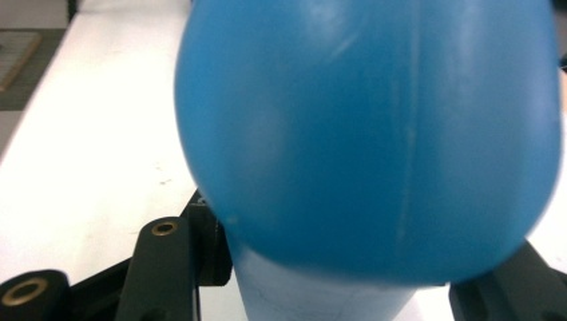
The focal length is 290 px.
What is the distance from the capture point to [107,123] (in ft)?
0.796

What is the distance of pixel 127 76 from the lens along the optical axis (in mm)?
280

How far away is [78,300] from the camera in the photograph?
0.216ft

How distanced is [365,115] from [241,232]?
33 millimetres

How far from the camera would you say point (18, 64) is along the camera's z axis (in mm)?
1265

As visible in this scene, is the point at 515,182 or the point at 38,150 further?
the point at 38,150

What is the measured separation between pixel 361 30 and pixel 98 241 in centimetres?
20.0

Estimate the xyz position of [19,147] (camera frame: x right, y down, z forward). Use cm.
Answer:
(-20.4, -1.0, 22.4)

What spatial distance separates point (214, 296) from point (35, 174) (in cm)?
16.2

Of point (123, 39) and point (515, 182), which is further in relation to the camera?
point (123, 39)

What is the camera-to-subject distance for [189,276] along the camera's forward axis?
0.062m

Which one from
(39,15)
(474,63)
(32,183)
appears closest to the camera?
(474,63)

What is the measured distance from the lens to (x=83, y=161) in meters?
0.218

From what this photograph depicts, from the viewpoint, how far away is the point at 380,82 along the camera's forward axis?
0.047 metres

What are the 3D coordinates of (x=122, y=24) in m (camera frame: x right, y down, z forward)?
(-0.187, -0.159, 0.336)

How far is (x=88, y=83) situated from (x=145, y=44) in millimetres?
75

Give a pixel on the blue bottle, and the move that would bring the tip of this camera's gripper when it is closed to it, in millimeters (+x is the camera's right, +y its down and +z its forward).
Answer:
(368, 134), offset (5, -13, -64)

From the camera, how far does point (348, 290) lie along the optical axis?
0.063 m
